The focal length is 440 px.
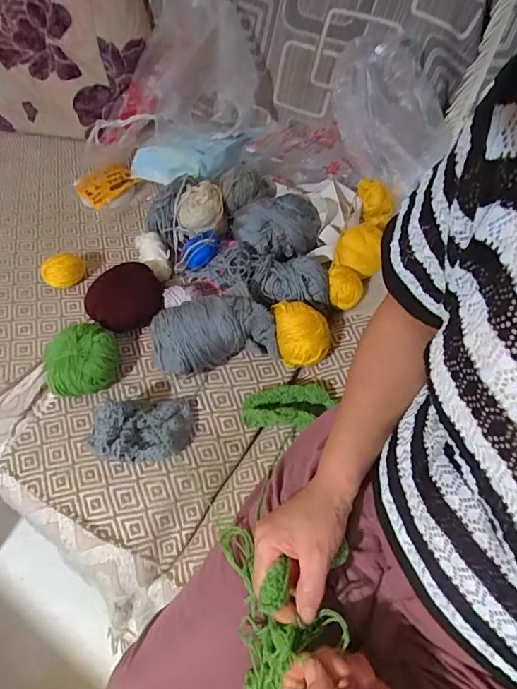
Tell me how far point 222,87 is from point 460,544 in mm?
816

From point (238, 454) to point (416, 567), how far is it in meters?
0.260

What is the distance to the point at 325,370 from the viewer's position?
1.928 feet

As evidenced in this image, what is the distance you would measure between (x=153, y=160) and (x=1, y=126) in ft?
1.422

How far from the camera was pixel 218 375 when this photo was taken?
22.81 inches

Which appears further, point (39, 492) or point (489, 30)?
point (489, 30)

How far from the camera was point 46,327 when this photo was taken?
628 mm

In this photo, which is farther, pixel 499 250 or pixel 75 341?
pixel 75 341

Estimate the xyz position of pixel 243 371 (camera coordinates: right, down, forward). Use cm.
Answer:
(-2.1, 3.7, 59.0)

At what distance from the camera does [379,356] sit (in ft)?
1.351

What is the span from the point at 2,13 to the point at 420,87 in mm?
845

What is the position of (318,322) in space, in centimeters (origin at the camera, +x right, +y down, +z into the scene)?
(7.7, -2.9, 55.9)

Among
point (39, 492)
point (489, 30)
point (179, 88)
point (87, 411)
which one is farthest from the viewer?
point (179, 88)

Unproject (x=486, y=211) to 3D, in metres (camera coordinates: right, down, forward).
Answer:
(0.130, -0.076, 0.249)

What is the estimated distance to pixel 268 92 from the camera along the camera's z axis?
0.831 metres

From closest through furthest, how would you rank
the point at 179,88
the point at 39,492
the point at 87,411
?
the point at 39,492
the point at 87,411
the point at 179,88

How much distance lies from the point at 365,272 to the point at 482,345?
42.0 centimetres

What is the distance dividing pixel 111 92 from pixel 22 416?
2.294ft

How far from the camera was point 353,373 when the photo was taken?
0.411 m

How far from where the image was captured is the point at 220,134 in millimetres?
800

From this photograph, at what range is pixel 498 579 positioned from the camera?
29.1 cm

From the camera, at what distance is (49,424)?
544 millimetres

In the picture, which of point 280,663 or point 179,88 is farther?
point 179,88
